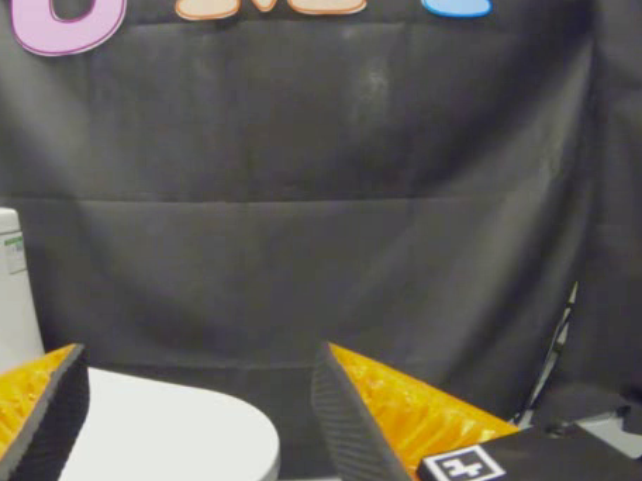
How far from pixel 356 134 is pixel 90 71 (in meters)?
0.502

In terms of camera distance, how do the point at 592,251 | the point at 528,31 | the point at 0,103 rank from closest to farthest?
the point at 0,103
the point at 528,31
the point at 592,251

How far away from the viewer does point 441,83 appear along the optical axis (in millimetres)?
800

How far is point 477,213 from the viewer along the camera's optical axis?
88.6 centimetres

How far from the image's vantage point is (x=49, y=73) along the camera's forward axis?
27.03 inches

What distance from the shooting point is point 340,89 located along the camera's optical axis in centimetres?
77.1

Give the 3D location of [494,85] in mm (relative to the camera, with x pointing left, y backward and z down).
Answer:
(-360, -821, -329)

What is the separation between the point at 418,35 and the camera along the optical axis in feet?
2.523

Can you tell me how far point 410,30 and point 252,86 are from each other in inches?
12.76

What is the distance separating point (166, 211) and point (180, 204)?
2.9cm

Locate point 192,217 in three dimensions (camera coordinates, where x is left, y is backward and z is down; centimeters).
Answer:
(22.6, -78.9, -4.5)

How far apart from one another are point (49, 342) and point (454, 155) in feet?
2.955

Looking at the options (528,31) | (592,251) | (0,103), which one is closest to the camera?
(0,103)

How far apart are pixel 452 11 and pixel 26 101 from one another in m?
0.849

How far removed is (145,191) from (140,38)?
1.054ft

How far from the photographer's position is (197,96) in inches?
28.99

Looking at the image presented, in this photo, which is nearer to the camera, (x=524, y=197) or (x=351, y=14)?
(x=351, y=14)

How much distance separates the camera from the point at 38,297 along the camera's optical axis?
0.773 m

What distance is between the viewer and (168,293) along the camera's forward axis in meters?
0.813

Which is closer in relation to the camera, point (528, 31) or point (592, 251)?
point (528, 31)

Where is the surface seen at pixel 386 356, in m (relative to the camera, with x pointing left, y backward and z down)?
(-0.140, -0.903, 0.269)

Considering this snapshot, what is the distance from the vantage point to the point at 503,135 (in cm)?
86.2

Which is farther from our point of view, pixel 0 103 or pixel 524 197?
pixel 524 197
